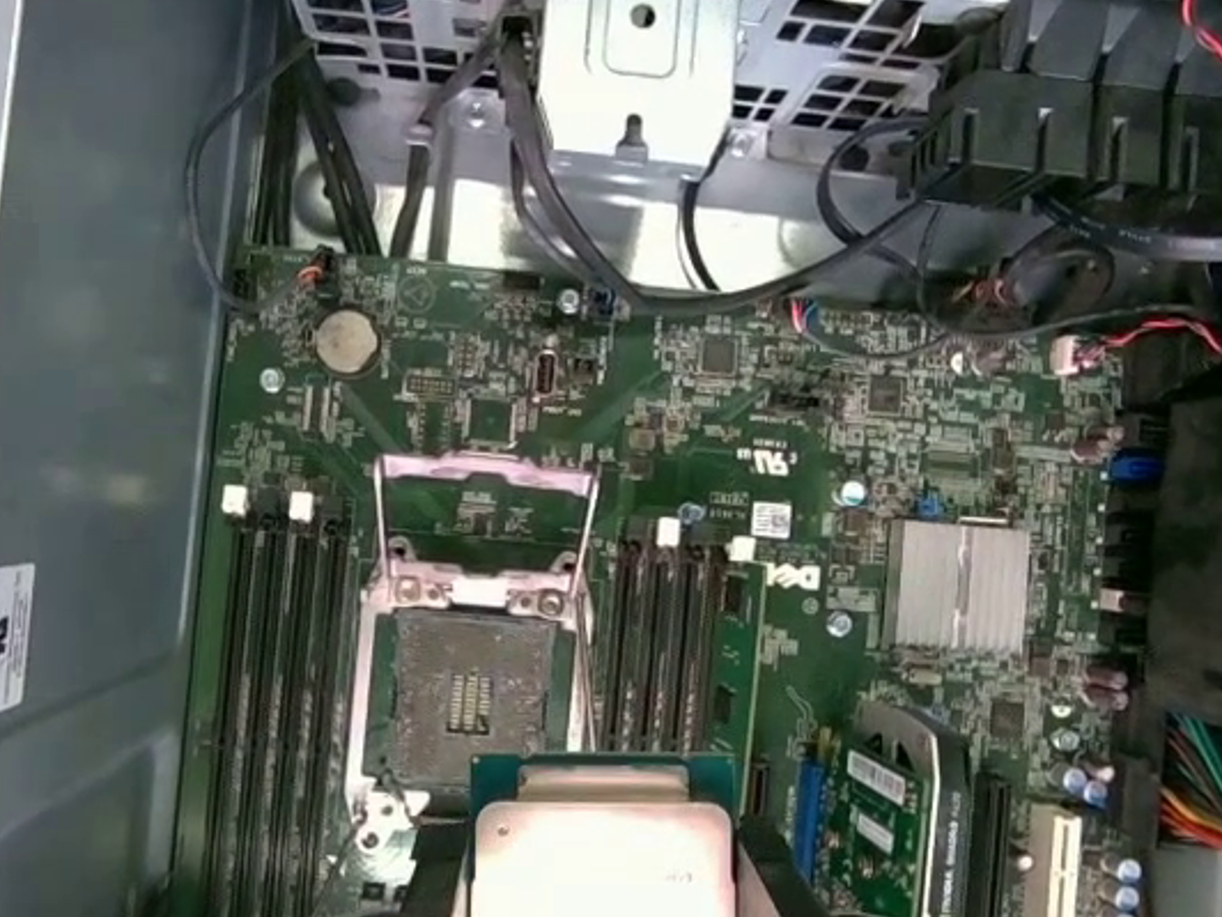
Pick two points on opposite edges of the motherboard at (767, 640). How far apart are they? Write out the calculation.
Real size ≈ 29.6 cm
Endpoints: (201, 591), (1082, 668)
Size in pixels = √((1082 − 201)² + (668 − 591)²) = 884 px
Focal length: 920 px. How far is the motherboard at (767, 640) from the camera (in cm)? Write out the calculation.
Depth = focal length × real size / size in pixels = 920 × 29.6 / 884 = 30.8 cm
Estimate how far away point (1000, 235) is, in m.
0.311
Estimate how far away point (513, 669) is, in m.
0.296
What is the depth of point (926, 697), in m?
0.306
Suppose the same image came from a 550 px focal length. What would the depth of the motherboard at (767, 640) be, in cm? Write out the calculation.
Depth = focal length × real size / size in pixels = 550 × 29.6 / 884 = 18.4 cm
